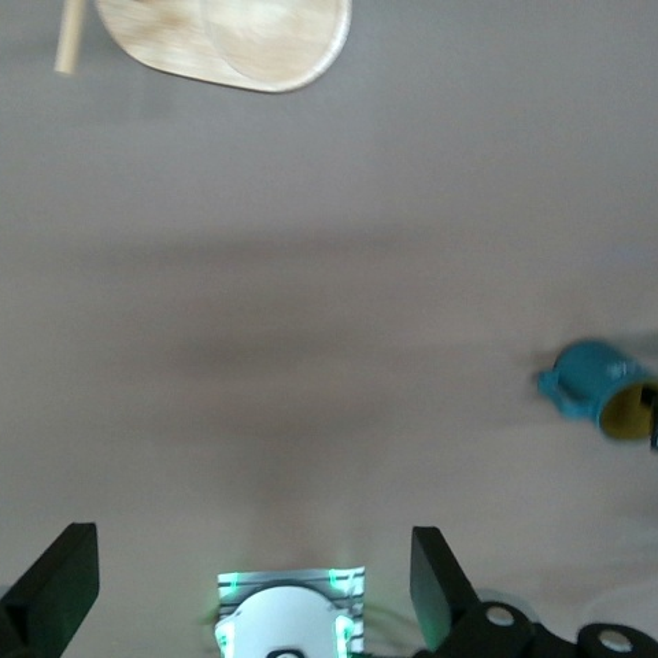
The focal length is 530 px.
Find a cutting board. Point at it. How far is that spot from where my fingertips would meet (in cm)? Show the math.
Where the fingertips would meet: pixel (257, 535), depth: about 16.4 cm
Cutting board: pixel (276, 47), depth: about 46.2 cm
Ahead = object depth - fingertip depth = 46.2 - 16.4 = 29.8 cm
Right of the fingertips: about -0.2 cm
Down from the fingertips: about -31.4 cm
Distance = sqrt(ahead^2 + right^2 + down^2) = sqrt(29.8^2 + (-0.2)^2 + (-31.4)^2) = 43.3 cm
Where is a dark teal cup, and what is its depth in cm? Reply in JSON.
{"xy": [595, 383], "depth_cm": 53.2}
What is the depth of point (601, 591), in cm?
74.3
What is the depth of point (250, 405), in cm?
60.5
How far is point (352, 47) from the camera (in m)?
0.472
